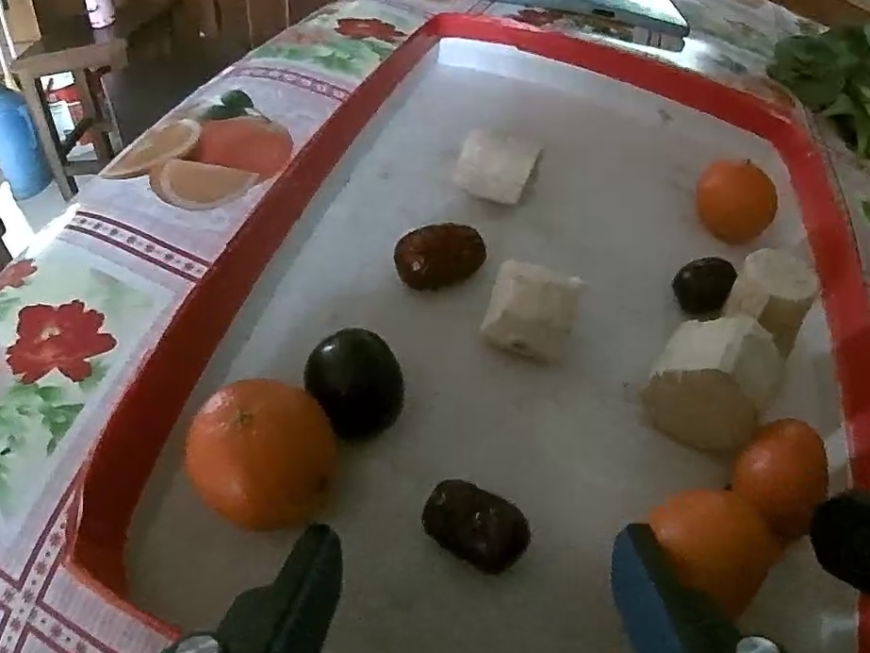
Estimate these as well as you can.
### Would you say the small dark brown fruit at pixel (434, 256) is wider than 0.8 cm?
Yes

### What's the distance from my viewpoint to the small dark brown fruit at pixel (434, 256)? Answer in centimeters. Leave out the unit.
17.3

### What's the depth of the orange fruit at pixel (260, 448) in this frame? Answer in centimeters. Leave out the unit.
11.8

